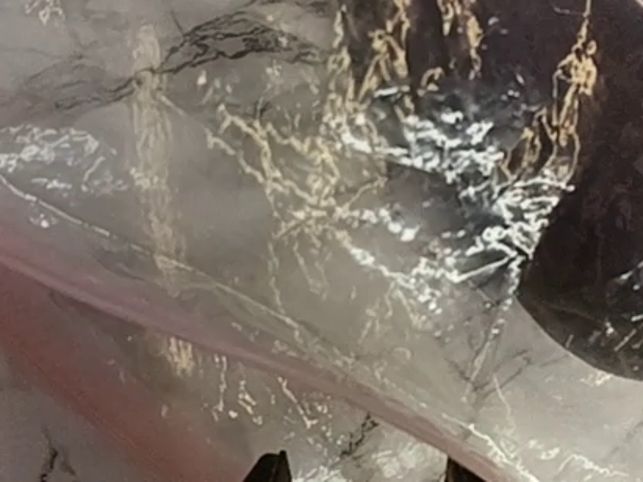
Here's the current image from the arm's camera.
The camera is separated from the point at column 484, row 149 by 130mm.
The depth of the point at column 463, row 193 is 133mm.
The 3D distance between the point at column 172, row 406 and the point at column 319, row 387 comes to 36mm.
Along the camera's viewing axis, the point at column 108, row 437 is 108mm out.
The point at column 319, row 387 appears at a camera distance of 127mm.
